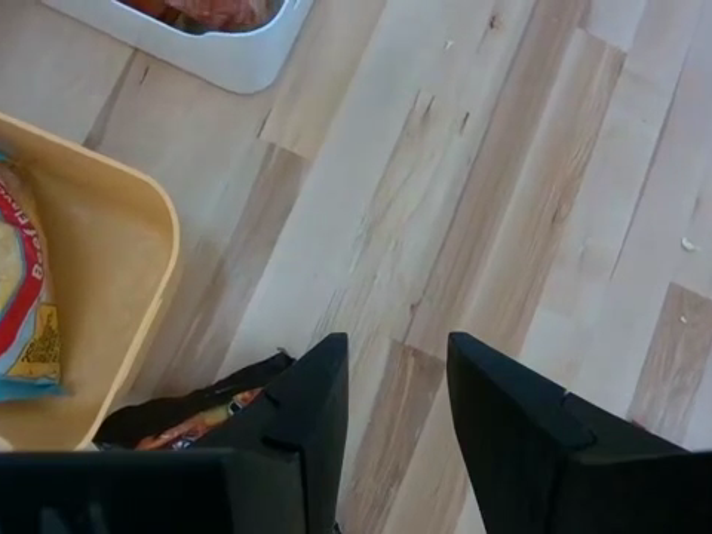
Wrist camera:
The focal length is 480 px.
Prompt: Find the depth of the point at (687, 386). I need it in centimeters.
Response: Maybe 33.3 centimetres.

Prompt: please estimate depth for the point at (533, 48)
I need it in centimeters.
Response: Maybe 34.6 centimetres.

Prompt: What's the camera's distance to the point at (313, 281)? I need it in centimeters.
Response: About 30.3 centimetres.

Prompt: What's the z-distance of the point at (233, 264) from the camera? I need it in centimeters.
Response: Close to 29.7 centimetres.

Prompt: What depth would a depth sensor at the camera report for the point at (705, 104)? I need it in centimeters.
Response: I'd say 36.2 centimetres.

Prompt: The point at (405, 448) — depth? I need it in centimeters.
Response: Its depth is about 29.9 centimetres.

